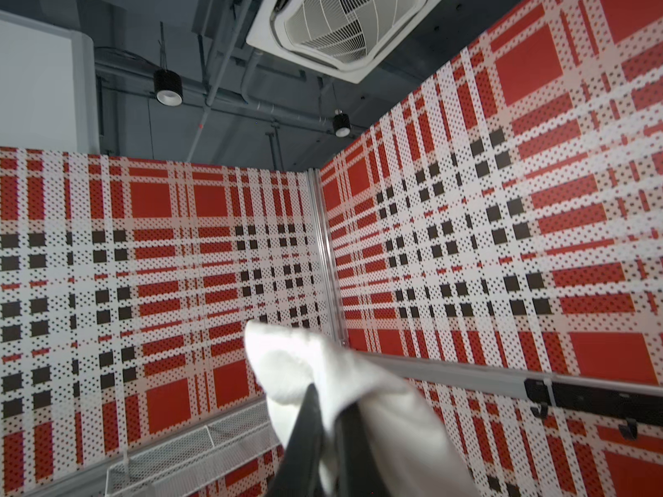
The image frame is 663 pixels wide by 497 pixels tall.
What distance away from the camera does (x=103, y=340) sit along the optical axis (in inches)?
19.20

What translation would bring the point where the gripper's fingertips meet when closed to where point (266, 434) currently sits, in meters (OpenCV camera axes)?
(-0.125, 0.288, 0.451)

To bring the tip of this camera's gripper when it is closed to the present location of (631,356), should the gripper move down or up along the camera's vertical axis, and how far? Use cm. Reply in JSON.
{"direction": "down", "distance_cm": 6.9}

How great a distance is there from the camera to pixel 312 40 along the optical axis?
5.685 feet

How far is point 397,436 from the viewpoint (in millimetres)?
80

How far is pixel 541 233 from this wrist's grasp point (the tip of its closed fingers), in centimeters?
41.0

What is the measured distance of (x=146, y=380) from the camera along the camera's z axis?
0.511 meters

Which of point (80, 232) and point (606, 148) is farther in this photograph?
point (80, 232)

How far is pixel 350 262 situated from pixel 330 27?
1.614 metres

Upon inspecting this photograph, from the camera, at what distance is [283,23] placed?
1.590m

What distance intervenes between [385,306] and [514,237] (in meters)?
0.294

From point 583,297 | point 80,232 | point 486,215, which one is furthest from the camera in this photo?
point 80,232

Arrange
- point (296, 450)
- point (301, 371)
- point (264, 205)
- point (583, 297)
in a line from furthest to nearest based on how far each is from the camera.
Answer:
point (264, 205) > point (583, 297) > point (301, 371) > point (296, 450)

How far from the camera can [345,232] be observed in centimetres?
71.6

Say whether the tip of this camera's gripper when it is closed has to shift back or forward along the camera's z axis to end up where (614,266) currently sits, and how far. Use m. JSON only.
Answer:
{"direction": "forward", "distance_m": 0.231}

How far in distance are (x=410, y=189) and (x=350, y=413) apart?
0.512m

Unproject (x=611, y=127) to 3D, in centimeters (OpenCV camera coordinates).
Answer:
(32.2, -13.0, 31.6)

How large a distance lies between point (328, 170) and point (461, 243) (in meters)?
0.412

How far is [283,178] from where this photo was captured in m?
0.759

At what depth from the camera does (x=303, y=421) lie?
7.5cm

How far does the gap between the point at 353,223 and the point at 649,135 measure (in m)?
0.491

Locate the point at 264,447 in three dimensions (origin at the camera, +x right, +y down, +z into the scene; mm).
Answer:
(-123, 341, 517)

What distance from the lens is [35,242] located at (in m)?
0.460

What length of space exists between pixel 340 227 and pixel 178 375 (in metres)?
0.466

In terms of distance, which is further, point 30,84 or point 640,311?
point 30,84

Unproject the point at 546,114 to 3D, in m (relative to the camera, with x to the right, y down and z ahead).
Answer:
(0.284, -0.166, 0.363)

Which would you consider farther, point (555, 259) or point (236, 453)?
point (236, 453)
